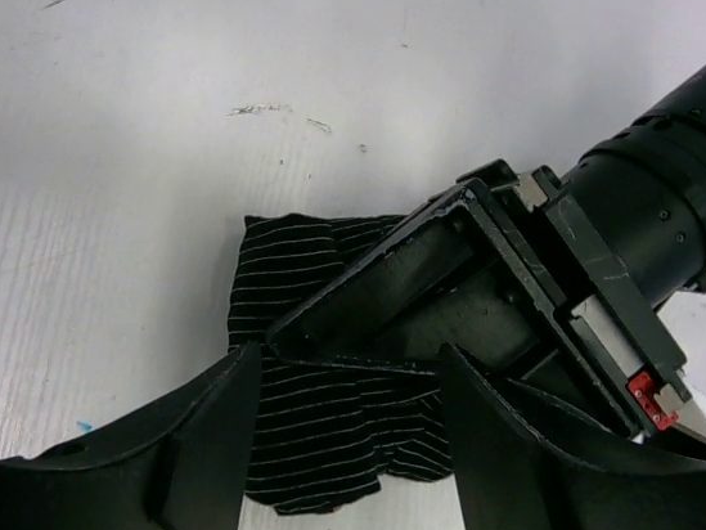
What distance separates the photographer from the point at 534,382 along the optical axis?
0.165 m

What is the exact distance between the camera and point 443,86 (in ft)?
0.848

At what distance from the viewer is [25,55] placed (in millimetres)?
187

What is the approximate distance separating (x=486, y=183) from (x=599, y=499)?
0.401 feet

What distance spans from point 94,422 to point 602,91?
318 millimetres

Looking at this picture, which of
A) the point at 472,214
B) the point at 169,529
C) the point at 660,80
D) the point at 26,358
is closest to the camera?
the point at 169,529

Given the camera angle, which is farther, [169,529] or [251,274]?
[251,274]

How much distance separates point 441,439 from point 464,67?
7.36 inches

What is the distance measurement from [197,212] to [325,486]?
0.381 feet

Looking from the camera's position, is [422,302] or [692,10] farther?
[692,10]

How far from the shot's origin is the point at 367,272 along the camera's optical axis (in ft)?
0.541

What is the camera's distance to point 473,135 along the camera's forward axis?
0.858 feet

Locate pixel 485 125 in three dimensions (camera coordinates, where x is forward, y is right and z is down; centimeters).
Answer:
(26.6, 7.0, -7.3)

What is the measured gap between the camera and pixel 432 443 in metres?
0.198

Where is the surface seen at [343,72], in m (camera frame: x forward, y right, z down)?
(0.238, -0.004, -0.091)

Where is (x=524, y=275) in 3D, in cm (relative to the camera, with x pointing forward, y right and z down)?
(15.4, 5.2, 0.3)

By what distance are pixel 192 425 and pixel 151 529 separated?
0.020 metres

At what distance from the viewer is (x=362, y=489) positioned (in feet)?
0.611

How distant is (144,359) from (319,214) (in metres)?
0.093

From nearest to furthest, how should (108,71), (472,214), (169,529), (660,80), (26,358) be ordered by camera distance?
(169,529) → (472,214) → (26,358) → (108,71) → (660,80)

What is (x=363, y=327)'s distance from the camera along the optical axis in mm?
168

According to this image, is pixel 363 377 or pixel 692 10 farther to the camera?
pixel 692 10

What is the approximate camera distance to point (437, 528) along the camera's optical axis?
0.738 ft
